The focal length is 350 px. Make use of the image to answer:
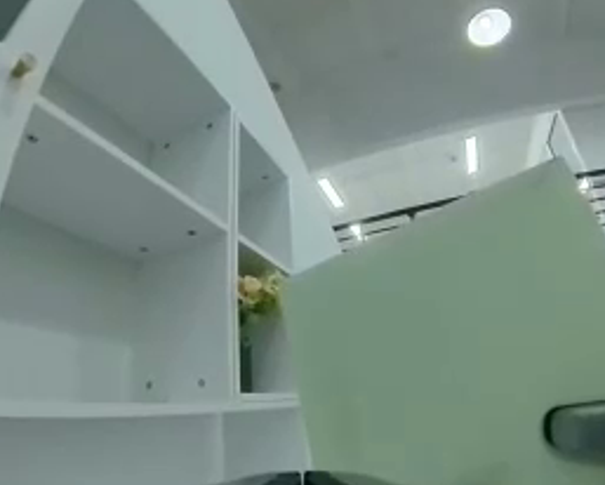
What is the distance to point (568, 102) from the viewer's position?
14.938ft

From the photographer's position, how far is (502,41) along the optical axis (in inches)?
178.35

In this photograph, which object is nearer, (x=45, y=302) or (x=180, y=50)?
(x=45, y=302)

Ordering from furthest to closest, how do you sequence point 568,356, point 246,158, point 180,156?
point 246,158, point 180,156, point 568,356

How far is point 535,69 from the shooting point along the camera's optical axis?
467.9 cm

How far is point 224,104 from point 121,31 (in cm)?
26.5

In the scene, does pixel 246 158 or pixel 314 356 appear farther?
pixel 246 158

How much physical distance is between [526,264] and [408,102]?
5646 millimetres

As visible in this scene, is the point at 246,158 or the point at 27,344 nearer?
the point at 27,344

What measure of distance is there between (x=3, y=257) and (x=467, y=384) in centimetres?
62.5

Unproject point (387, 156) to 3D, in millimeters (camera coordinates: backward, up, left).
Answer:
(-6079, 1507, -1462)

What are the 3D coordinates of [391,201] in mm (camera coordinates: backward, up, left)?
(-6503, 779, -1651)

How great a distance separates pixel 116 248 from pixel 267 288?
0.316 meters

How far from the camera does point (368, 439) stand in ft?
0.727

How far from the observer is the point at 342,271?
267 millimetres

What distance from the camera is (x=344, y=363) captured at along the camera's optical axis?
0.810 ft

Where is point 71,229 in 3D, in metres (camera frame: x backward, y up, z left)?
(-0.577, 0.032, 0.416)

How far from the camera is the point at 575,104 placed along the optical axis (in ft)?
14.890

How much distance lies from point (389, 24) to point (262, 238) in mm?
4734

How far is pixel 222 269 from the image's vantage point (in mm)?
623

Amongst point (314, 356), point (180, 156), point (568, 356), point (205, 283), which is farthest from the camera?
point (180, 156)

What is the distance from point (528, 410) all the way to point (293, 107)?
225.95 inches

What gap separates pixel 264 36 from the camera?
4493 millimetres
